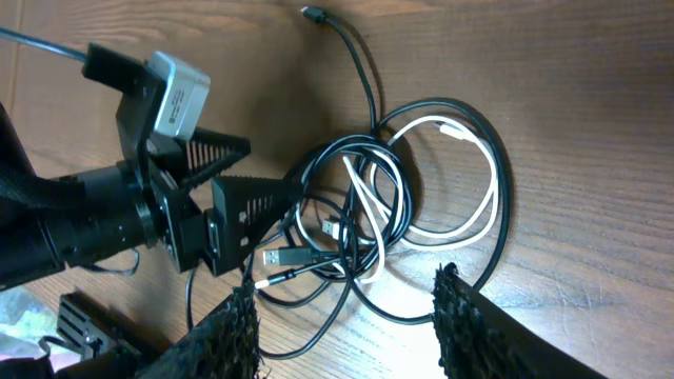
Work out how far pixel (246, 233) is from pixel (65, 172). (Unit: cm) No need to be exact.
Around 51 cm, point to point.
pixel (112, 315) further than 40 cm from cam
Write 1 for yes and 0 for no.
1
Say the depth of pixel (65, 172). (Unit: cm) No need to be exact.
56 cm from the camera.
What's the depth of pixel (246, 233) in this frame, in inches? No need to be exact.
About 9 in.
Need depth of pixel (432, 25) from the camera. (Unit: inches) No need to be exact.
The depth is 10 in.
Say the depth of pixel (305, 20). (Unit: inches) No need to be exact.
Around 12 in.
